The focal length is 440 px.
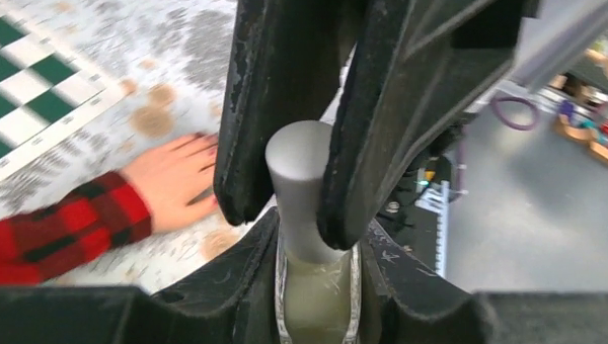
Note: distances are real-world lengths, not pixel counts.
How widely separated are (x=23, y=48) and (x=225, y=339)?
56.5 centimetres

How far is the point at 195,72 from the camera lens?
56.8cm

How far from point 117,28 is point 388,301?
0.588 metres

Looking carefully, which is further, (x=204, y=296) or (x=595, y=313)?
(x=204, y=296)

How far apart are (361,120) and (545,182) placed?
717mm

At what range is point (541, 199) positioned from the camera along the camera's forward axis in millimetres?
655

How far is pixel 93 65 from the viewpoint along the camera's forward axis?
1.719ft

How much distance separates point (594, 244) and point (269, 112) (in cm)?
72.7

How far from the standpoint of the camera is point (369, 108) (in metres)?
0.071

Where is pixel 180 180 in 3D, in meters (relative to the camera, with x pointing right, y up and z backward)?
(-0.123, -0.008, -0.443)

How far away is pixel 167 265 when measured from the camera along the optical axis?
43.2cm

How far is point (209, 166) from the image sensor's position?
1.549 feet

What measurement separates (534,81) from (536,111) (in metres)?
0.056

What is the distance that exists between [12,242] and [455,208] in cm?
49.5

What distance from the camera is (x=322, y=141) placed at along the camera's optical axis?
0.276 feet

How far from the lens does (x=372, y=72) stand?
0.233 feet

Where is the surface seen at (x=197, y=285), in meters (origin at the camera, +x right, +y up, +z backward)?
(-0.020, -0.021, -0.083)

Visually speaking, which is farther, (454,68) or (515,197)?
(515,197)

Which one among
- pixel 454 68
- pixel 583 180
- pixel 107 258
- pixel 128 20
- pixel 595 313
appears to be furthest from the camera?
pixel 583 180

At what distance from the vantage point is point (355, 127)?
0.235 feet

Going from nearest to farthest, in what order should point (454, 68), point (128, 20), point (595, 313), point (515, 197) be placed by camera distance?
point (595, 313), point (454, 68), point (128, 20), point (515, 197)

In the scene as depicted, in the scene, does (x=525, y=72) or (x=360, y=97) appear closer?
(x=360, y=97)

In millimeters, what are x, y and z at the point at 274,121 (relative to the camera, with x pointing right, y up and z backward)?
(-6, 10, -89)
